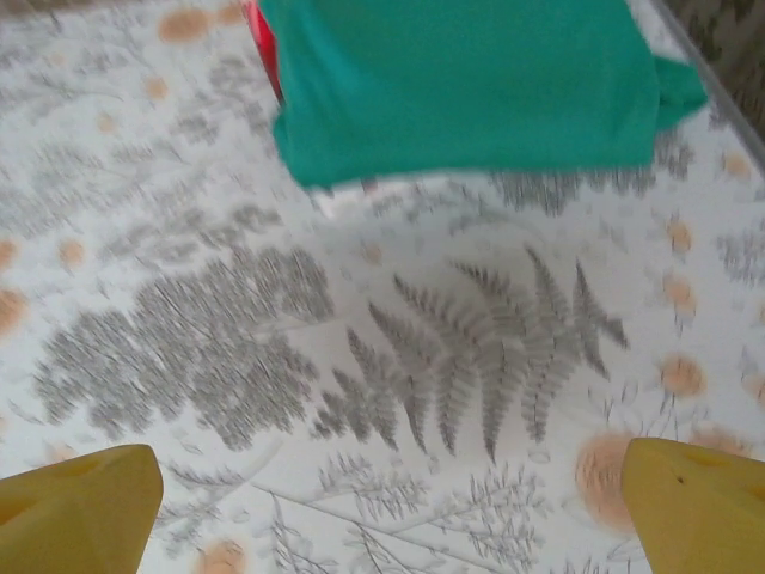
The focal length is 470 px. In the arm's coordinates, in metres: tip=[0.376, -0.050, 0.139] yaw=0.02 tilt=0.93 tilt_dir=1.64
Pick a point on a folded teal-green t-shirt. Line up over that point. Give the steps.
Folded teal-green t-shirt: pixel (466, 84)
Where the gripper would land: (408, 501)
Offset right in the image ~ 0.038 m
Offset up in the image ~ 0.183 m
Image right, in the arm's axes = (cos(yaw), sin(yaw)) = (cos(0.02), sin(0.02)) = (1.000, 0.020)
Image up, in the arm's axes = (-sin(yaw), cos(yaw)) = (-0.020, 1.000)
Move = offset right * image right + offset up * image up = 0.038 * (1.000, 0.020) + 0.183 * (-0.020, 1.000) = (0.034, 0.184) m
New position = tip + move = (0.376, -0.050) + (0.034, 0.184) = (0.410, 0.134) m
Length of the move = sqrt(0.034**2 + 0.184**2) = 0.187 m
Lined up already (within 0.02 m)? 0.187 >= 0.02, so no
